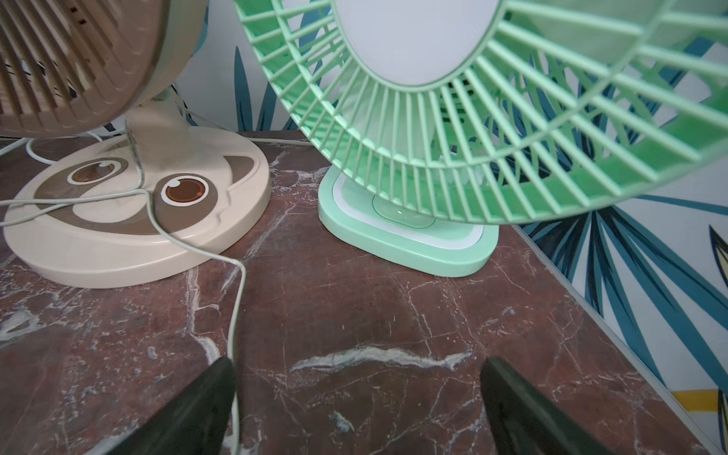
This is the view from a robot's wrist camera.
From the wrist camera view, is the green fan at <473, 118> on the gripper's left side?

no

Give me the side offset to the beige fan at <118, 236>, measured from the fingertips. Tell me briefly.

Probably 192 mm left.

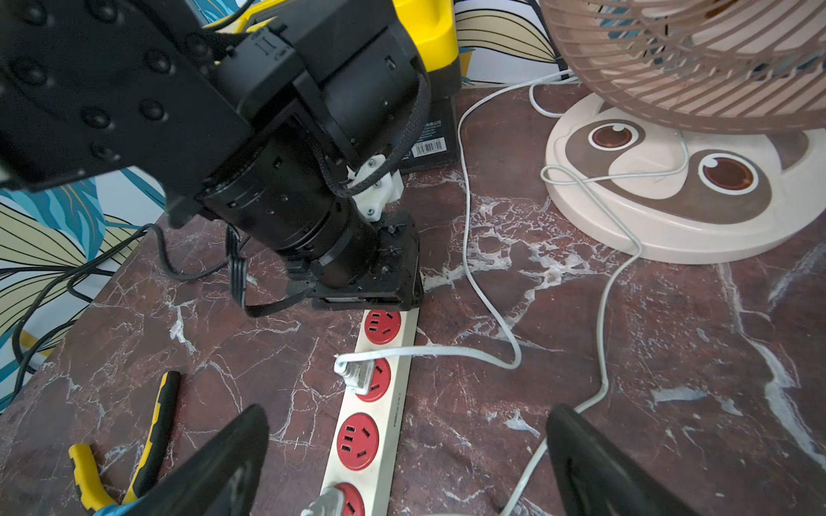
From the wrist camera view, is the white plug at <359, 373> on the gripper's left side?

yes

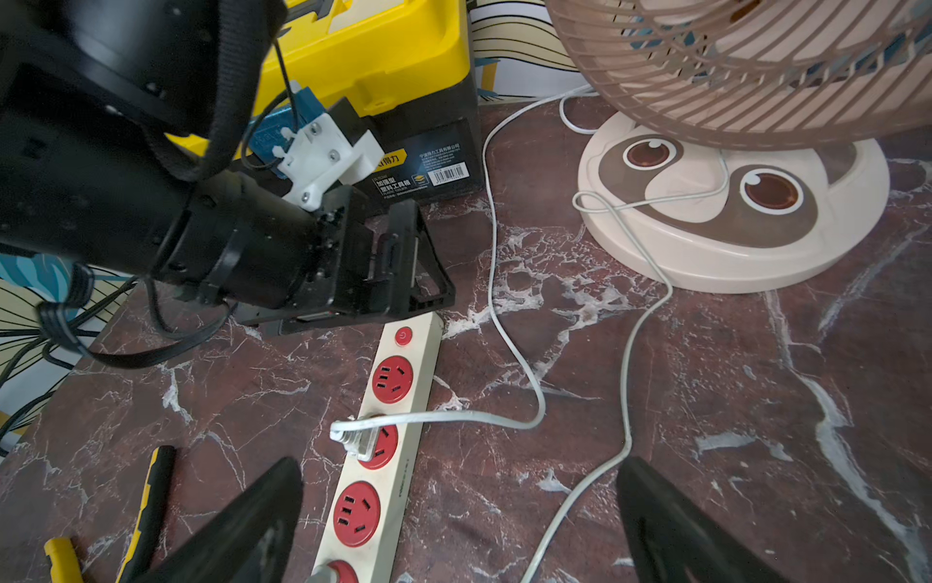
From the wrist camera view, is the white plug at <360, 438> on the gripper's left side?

yes

